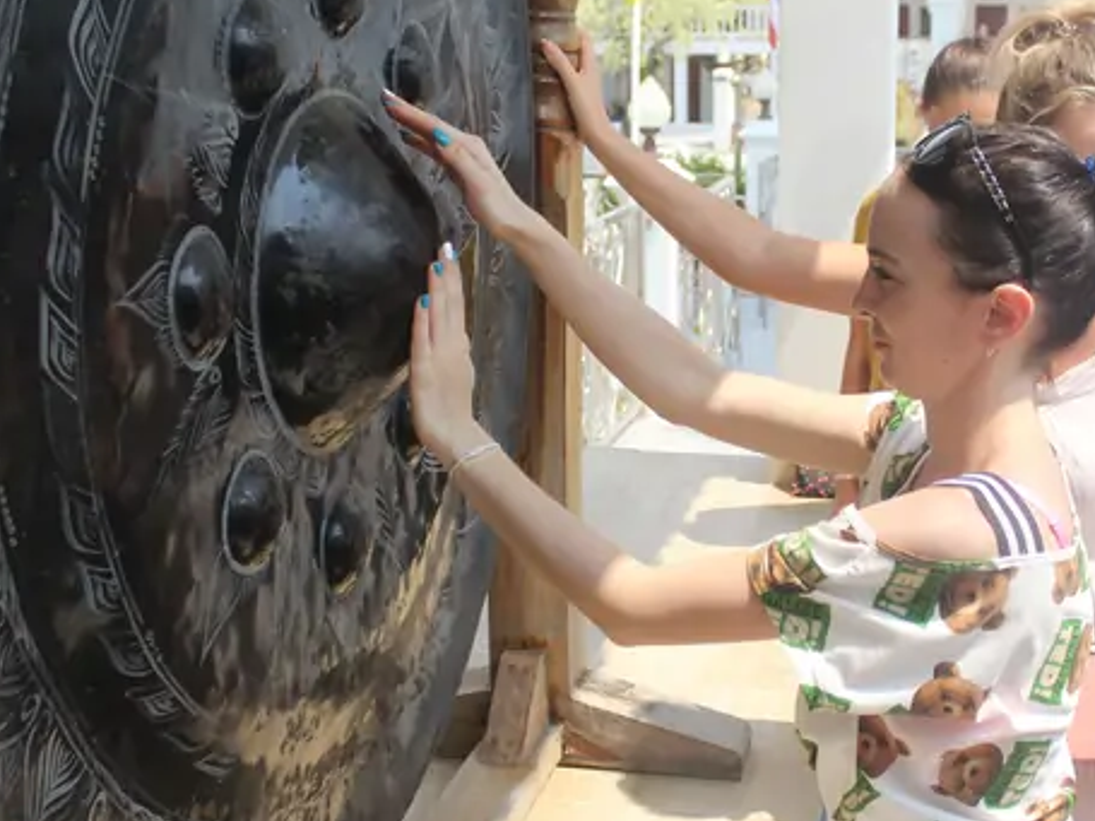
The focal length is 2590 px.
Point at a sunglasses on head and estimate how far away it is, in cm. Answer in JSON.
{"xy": [992, 186], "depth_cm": 202.7}
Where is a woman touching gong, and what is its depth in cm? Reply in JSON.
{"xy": [896, 564], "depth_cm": 197.5}
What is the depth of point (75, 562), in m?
1.802
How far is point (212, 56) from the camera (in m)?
1.904
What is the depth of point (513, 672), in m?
3.236
